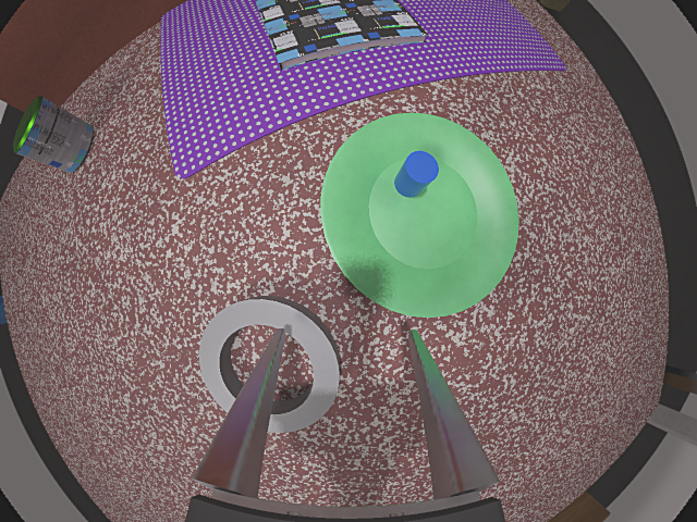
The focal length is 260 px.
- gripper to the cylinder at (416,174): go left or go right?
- right
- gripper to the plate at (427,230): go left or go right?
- right
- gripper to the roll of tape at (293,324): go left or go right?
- left
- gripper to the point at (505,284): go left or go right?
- right
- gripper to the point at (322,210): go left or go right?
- left
